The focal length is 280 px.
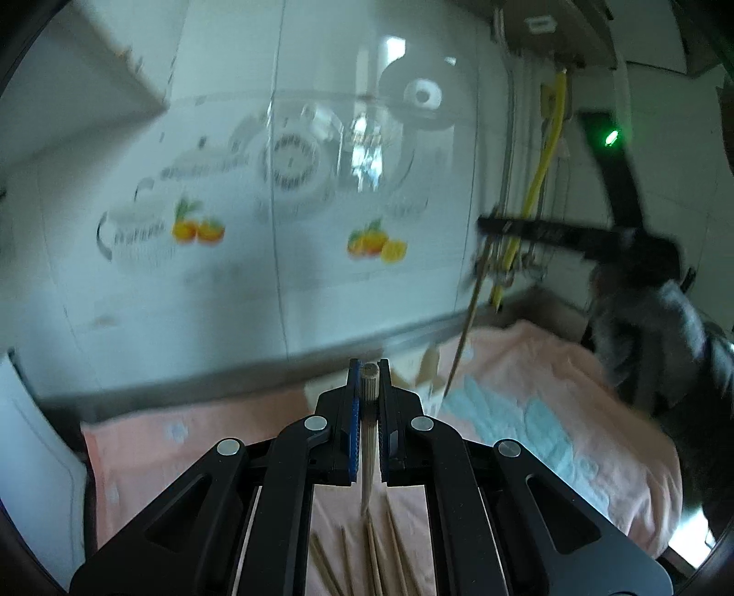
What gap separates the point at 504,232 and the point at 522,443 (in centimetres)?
37.3

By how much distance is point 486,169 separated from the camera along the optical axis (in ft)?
1.456

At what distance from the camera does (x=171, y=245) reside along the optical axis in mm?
269

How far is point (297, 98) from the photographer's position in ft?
0.876

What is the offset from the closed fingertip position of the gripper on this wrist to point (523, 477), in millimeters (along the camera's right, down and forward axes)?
(36, 7, -82)

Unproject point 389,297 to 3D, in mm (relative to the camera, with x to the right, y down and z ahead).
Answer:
(32, 1, 457)

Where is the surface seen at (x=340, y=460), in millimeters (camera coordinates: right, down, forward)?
(-8, 41, 63)

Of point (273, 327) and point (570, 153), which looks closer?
point (273, 327)

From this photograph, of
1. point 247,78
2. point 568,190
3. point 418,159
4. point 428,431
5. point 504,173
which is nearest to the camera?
point 428,431

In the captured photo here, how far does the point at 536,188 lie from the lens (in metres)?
0.435

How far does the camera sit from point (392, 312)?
475 millimetres

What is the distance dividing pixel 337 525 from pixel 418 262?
410mm

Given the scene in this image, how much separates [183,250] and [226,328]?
12.2 cm

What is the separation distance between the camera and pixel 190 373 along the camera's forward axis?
13.46 inches

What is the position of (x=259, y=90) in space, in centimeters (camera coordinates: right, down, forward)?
(-12.7, -23.6, 24.2)

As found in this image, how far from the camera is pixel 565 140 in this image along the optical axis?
46.2 centimetres

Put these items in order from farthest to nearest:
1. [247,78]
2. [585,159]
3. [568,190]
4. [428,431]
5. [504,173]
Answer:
[568,190]
[585,159]
[504,173]
[247,78]
[428,431]

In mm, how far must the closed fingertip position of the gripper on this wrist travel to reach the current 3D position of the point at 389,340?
343

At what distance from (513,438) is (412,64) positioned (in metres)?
0.614

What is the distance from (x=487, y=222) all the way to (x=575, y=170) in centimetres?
52.3

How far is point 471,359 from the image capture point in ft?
1.878

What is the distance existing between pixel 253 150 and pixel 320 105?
98 millimetres

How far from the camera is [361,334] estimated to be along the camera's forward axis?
18.15 inches

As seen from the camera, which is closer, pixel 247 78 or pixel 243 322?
pixel 247 78

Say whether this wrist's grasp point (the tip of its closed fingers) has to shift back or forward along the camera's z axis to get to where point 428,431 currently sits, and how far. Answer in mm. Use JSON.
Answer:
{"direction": "back", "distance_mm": 61}

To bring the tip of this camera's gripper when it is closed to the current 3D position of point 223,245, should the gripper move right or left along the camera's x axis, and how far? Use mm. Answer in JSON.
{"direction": "left", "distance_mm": 175}

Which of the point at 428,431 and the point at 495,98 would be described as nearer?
the point at 428,431
